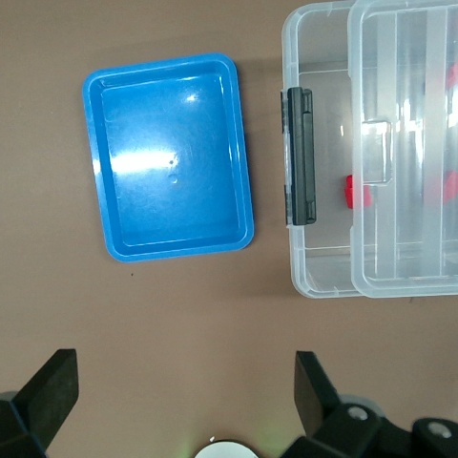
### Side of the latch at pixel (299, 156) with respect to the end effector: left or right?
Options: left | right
right

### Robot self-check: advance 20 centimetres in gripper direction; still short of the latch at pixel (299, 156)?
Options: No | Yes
Yes

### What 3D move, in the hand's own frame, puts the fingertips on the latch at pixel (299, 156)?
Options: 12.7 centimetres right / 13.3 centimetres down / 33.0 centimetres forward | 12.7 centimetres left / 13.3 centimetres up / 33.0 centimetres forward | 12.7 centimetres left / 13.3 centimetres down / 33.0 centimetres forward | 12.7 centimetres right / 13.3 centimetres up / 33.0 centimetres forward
12.7 centimetres right / 13.3 centimetres up / 33.0 centimetres forward

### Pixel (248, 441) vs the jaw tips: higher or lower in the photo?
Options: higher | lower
lower

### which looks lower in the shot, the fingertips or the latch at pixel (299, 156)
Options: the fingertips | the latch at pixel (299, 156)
the fingertips

